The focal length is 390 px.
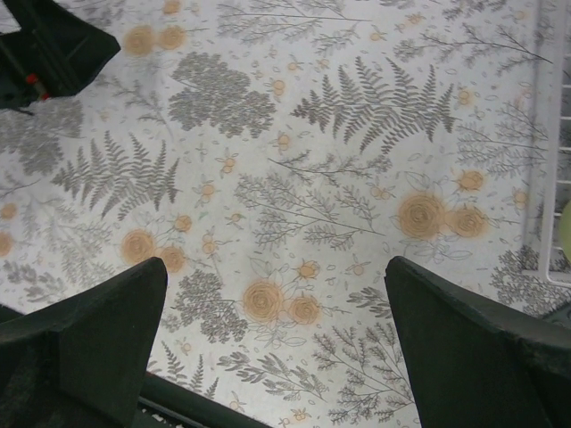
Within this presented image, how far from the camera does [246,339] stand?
37.7 centimetres

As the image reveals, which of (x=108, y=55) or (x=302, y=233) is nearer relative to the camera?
(x=108, y=55)

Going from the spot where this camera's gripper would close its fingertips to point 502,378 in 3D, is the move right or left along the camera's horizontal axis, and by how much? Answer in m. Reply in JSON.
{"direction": "right", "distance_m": 0.045}

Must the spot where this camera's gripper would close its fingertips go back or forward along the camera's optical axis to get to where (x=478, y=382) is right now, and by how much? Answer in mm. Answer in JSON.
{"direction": "back", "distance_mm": 68}

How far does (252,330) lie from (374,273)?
13.1 cm

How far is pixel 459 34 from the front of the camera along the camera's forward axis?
1.251 feet

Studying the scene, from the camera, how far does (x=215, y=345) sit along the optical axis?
15.01 inches

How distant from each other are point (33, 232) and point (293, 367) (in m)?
0.33

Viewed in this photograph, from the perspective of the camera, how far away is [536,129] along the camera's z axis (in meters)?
0.36

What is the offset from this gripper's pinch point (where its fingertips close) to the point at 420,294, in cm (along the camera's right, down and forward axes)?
(4.4, 0.4, -3.5)

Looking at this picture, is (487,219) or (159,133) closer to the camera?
(487,219)

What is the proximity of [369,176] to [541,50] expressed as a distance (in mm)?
198

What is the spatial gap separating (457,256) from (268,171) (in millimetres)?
198

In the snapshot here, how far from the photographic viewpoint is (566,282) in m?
0.28

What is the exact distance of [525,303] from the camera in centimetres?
34.1

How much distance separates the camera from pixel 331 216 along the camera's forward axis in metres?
0.38

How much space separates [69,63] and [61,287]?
25.4cm

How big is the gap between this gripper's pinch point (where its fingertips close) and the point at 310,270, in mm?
231

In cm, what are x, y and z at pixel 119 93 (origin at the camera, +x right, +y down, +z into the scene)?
(-19.0, -13.8, 43.7)

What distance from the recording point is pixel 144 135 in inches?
16.73

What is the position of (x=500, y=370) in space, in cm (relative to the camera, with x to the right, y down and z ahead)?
(4.1, 3.0, 7.3)

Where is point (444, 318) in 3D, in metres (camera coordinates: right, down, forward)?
(0.040, 0.027, 0.098)

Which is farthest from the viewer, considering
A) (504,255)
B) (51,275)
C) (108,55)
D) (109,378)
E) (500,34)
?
(51,275)

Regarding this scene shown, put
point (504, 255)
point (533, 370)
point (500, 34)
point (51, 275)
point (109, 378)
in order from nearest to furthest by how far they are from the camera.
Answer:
point (533, 370) < point (109, 378) < point (504, 255) < point (500, 34) < point (51, 275)

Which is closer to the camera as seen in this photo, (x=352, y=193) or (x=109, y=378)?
(x=109, y=378)

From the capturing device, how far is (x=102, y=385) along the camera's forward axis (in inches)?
3.73

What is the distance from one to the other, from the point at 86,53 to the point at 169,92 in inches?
5.18
